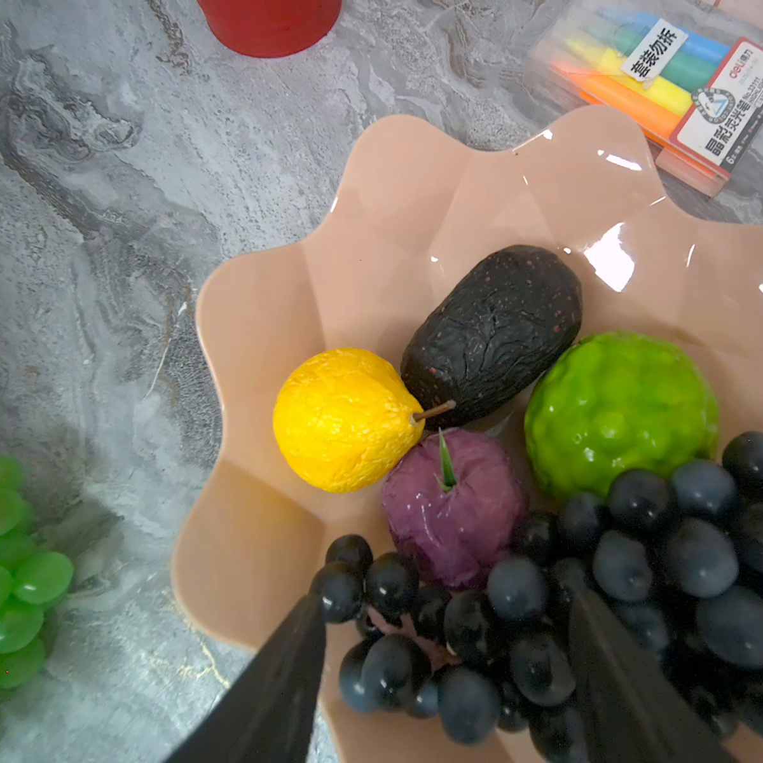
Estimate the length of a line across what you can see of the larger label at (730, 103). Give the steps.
Physical size ~ 3.7 cm
Opposite edges: (704, 87), (761, 122)
Apparent size = sqrt((761 - 704)**2 + (122 - 87)**2) = 67 px
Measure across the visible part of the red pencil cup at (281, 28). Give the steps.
Physical size ~ 7.3 cm
Opposite edges: (211, 28), (330, 28)
Apparent size = 330 - 211 = 119 px
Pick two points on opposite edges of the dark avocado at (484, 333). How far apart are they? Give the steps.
Physical size ~ 4.7 cm
Opposite edges: (447, 296), (532, 381)
Apparent size = sqrt((532 - 447)**2 + (381 - 296)**2) = 120 px
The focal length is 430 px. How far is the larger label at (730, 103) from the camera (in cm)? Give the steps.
Distance = focal length * physical size / apparent size = 430 * 3.7 / 67 = 23.7 cm
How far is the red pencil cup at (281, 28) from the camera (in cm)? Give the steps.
Distance = focal length * physical size / apparent size = 430 * 7.3 / 119 = 26.4 cm
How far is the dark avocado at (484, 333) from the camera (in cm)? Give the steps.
Distance = focal length * physical size / apparent size = 430 * 4.7 / 120 = 16.8 cm
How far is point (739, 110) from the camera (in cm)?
24.6
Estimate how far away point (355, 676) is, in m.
0.135
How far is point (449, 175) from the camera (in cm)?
19.7
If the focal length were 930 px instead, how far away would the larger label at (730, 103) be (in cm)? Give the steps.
Distance = focal length * physical size / apparent size = 930 * 3.7 / 67 = 51.4 cm
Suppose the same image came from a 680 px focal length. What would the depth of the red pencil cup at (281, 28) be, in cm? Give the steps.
Distance = focal length * physical size / apparent size = 680 * 7.3 / 119 = 41.7 cm
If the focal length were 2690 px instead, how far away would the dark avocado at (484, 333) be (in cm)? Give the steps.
Distance = focal length * physical size / apparent size = 2690 * 4.7 / 120 = 105.4 cm
